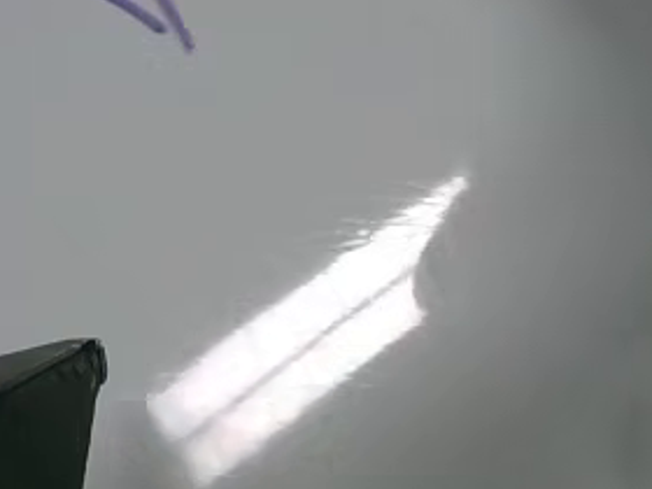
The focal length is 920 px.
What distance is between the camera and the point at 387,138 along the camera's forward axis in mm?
170

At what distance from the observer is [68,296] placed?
0.144 meters

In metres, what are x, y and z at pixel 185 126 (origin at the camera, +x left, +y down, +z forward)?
(0.025, -0.020, 0.163)

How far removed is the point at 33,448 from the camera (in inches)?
3.17

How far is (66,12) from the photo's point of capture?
6.62 inches

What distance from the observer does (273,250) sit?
15.5 centimetres

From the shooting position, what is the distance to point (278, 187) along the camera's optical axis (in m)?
0.161

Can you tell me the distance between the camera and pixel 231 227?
0.512 ft

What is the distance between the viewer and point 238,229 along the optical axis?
156 millimetres

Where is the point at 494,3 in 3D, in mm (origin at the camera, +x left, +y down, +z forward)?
(-34, -48, 187)

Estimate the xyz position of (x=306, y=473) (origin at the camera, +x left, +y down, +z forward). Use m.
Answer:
(0.003, 0.035, 0.137)

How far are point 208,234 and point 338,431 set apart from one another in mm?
40

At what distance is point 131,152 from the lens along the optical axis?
0.159 m
